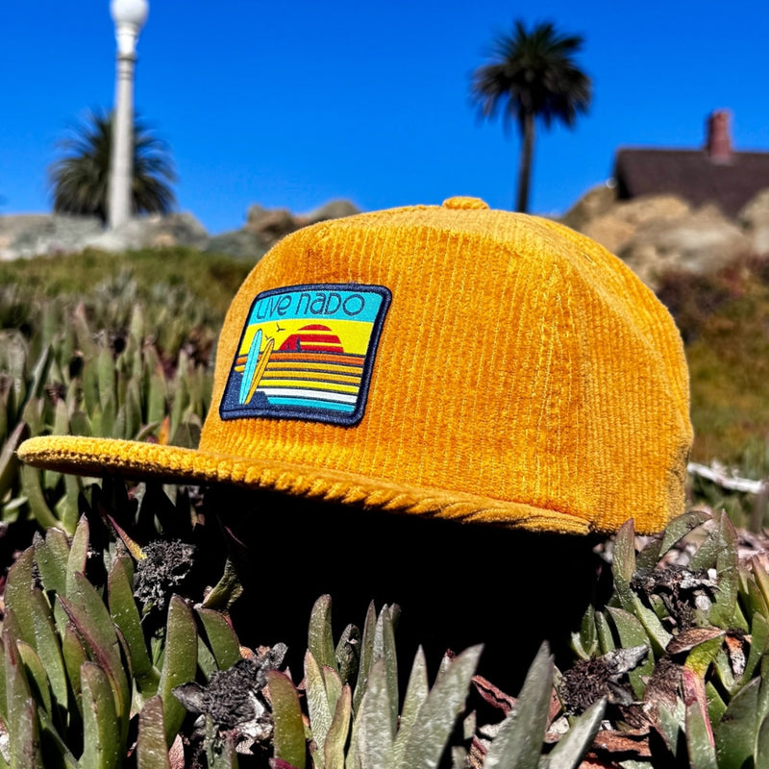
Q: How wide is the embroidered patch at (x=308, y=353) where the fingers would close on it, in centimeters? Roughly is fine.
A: 8 centimeters
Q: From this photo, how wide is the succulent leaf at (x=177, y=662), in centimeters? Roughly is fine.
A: 1 centimeter
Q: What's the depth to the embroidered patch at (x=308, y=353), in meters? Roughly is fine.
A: 0.47 meters
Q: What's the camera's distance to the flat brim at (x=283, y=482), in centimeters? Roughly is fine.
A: 41 centimeters
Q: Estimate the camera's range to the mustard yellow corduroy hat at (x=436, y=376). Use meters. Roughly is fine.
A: 0.45 meters
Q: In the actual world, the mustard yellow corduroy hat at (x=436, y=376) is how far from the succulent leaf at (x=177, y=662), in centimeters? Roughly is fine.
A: 13 centimeters
